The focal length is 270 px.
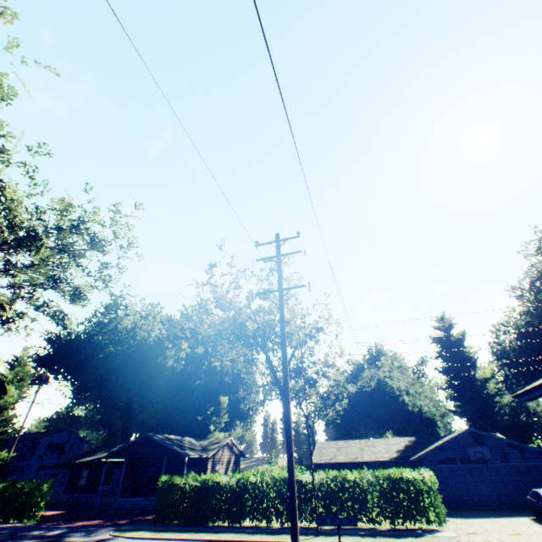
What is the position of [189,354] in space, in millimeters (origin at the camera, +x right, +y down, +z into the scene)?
(-17312, 17670, 57406)

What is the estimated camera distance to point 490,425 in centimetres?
3703

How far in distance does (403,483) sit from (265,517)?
9483mm

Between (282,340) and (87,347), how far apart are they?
6100 cm

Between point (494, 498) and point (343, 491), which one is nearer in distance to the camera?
point (343, 491)

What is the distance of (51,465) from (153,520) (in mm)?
46316

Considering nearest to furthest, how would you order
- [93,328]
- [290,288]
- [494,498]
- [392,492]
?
[290,288] < [392,492] < [494,498] < [93,328]

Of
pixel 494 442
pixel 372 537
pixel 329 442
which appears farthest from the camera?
pixel 329 442

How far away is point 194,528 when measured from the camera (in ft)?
60.5

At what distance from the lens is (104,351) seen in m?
51.1

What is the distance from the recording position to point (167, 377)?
50.6 metres

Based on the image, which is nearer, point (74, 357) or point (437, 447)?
point (437, 447)

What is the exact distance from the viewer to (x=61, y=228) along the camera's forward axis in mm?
17703

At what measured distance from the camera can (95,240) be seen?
18.8m

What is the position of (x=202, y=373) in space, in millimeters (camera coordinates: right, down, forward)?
(-13349, 20147, 53062)

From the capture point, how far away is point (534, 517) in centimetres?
1845

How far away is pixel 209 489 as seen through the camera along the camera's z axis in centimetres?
2014

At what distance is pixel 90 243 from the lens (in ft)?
61.1

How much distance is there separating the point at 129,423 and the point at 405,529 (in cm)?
5966

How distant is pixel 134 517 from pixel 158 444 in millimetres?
6717

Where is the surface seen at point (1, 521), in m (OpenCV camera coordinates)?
(-24.09, 22.35, 24.20)

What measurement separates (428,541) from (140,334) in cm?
5706

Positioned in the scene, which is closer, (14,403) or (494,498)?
(494,498)
